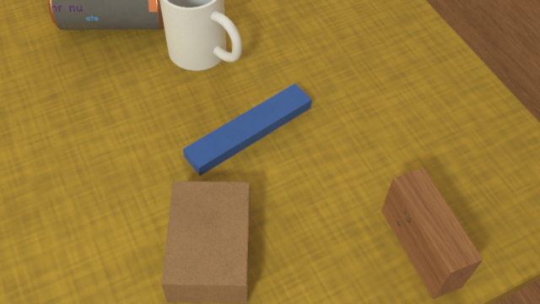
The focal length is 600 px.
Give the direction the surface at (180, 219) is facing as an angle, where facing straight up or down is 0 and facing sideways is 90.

0 degrees.

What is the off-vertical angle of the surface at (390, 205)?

0 degrees.

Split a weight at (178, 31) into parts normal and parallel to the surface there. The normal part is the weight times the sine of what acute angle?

0 degrees.

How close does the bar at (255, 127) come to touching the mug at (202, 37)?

2.1 in.

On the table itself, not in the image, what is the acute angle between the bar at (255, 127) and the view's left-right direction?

38 degrees.

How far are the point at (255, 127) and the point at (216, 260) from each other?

6.4 in.

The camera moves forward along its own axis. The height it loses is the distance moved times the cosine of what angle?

34 degrees.

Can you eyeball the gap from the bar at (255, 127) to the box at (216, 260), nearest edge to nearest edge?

1.2 in.

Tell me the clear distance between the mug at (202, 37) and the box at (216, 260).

6.0 in.

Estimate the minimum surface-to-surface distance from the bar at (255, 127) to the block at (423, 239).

5.3 in.

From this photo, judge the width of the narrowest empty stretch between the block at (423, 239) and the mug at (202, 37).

8.3 in.

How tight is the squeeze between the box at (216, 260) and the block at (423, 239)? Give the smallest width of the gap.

4.9 in.

